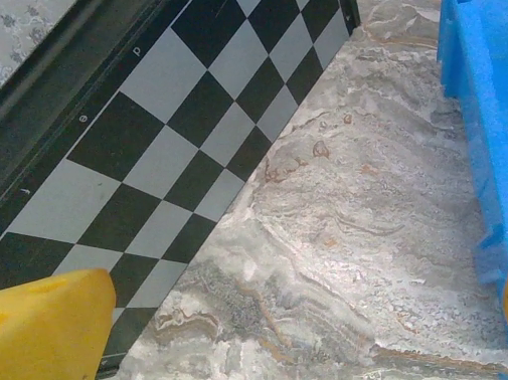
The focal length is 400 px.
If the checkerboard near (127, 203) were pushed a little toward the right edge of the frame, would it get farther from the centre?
no

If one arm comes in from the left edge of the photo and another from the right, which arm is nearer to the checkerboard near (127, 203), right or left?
left

